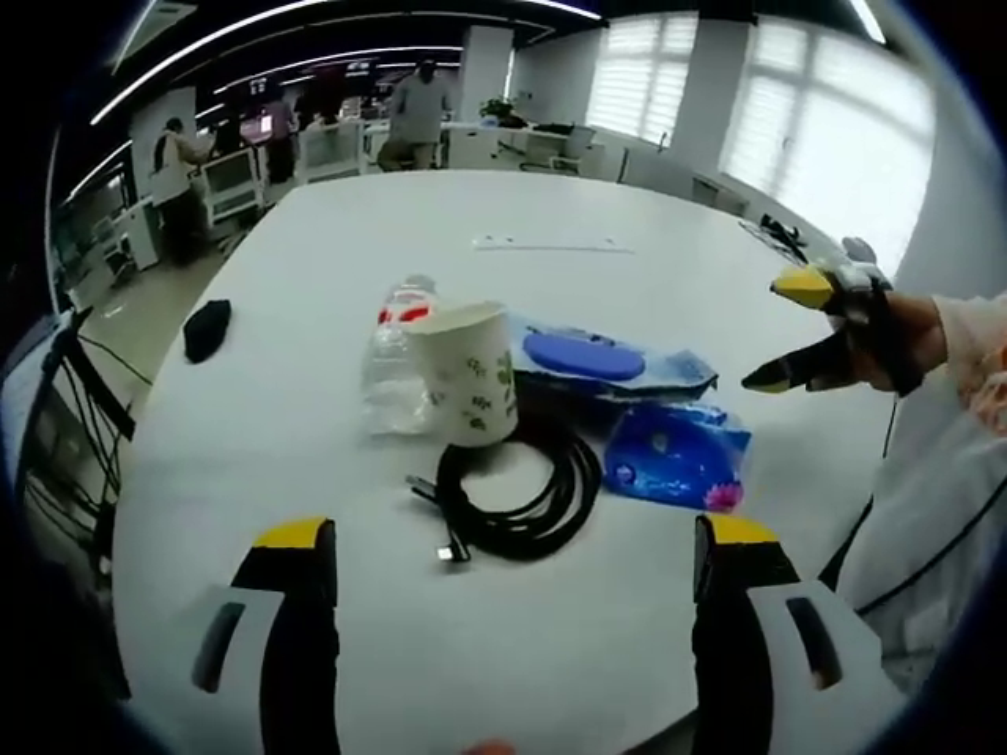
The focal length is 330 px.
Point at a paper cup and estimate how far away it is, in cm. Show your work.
Position in the image: (468, 373)
Edge pixels: (421, 378), (512, 367)
Span in the image = √((512 - 421)² + (378 - 367)²) = 92 px
Actual span ≈ 5.5 cm
Depth = focal length · actual span / span in the image = 330 · 5.5 / 92 = 19.7 cm
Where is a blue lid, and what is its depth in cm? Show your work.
Position in the image: (608, 362)
Edge pixels: (523, 348), (643, 365)
Span in the image = √((643 - 523)² + (365 - 348)²) = 121 px
Actual span ≈ 10.4 cm
Depth = focal length · actual span / span in the image = 330 · 10.4 / 121 = 28.4 cm
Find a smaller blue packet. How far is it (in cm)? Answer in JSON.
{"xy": [677, 456], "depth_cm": 24.5}
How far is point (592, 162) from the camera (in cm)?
264.7
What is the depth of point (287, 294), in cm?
34.4
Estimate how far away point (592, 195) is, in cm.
81.3
